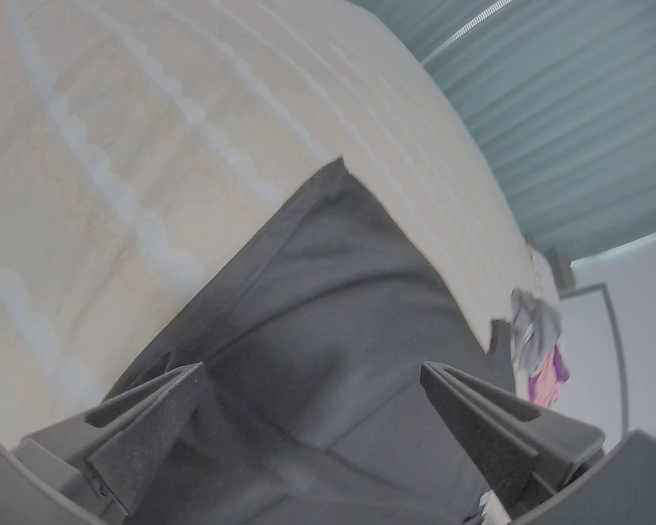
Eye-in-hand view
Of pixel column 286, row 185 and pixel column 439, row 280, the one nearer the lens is pixel column 286, row 185.
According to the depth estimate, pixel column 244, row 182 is 149 mm from the camera.
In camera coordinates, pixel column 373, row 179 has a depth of 246 mm.
